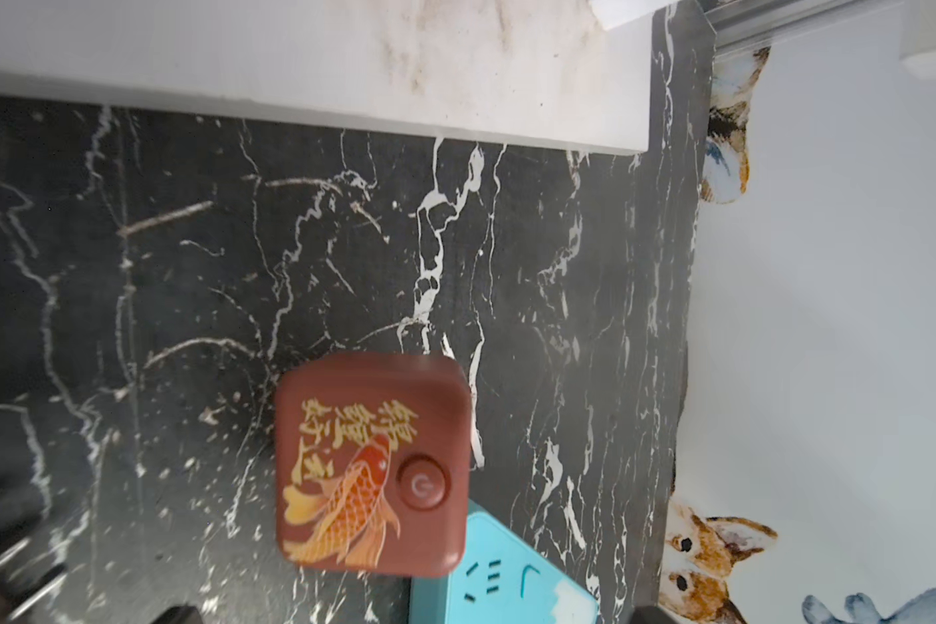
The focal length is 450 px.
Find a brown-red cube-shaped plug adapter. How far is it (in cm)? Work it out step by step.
Position in the image: (371, 413)
Opposite edges: (276, 461), (469, 467)
Apparent span = √((469 - 276)² + (467 - 461)²) = 193 px
True span ≈ 5.1 cm
Distance from the camera = focal length · true span / apparent span = 450 · 5.1 / 193 = 11.9 cm
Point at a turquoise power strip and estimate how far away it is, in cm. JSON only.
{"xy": [499, 621], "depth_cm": 21.0}
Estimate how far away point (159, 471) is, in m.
0.138
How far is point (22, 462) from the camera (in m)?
0.116
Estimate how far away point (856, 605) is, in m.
0.440
